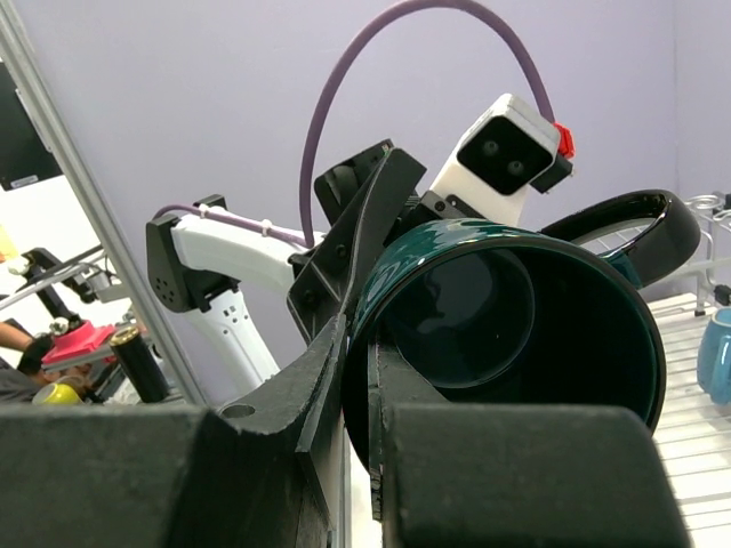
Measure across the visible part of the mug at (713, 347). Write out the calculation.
Actual size ≈ 10.8 cm
Opposite edges: (713, 315), (713, 401)
Size in pixels = 401 − 315 = 86 px
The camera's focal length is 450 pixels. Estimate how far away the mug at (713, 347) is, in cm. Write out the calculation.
Distance from the camera = focal length × actual size ÷ size in pixels = 450 × 10.8 ÷ 86 = 56.5 cm
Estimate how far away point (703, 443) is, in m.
0.579
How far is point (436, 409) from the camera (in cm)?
3.6
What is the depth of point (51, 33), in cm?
67.8
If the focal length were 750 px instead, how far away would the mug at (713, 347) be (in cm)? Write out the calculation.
Distance from the camera = focal length × actual size ÷ size in pixels = 750 × 10.8 ÷ 86 = 94.2 cm
